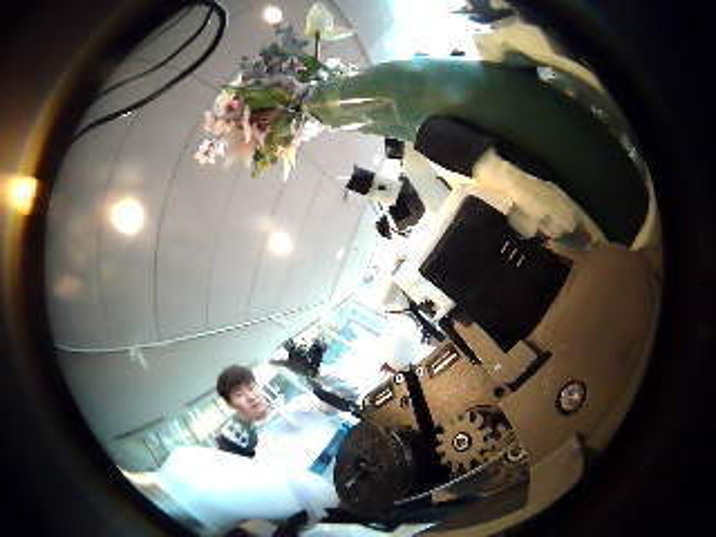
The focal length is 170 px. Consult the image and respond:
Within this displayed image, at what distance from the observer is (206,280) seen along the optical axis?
1414 mm

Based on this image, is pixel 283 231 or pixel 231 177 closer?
pixel 231 177

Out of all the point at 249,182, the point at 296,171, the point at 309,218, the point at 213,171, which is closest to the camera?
the point at 213,171

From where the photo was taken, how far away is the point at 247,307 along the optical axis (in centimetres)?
203.4

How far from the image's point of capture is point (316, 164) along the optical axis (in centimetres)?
206.9

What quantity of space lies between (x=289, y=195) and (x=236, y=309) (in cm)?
161.7

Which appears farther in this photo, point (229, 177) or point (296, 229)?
point (296, 229)

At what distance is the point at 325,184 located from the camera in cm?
238.4

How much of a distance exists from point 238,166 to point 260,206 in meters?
0.510

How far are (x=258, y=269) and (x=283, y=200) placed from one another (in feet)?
3.025

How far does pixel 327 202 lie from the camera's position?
8.548ft

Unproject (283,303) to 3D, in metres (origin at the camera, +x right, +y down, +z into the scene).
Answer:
(-1.164, 0.638, 2.670)

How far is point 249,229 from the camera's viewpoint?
5.457ft

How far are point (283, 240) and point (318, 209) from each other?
2.486 ft

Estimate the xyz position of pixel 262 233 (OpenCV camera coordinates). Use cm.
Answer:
(-106.3, -37.1, 184.4)

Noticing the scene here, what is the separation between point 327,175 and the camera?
2339 mm

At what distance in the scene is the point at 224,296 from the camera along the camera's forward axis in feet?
5.485

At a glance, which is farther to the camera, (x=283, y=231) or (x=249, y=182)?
(x=283, y=231)

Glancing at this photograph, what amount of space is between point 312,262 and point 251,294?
1.170m

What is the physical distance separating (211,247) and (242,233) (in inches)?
14.53

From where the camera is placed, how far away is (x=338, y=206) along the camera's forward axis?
2.913m

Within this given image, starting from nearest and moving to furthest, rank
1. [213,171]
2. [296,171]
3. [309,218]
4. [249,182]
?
[213,171] < [249,182] < [296,171] < [309,218]

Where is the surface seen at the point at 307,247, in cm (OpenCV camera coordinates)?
(-72.3, -28.6, 265.9)
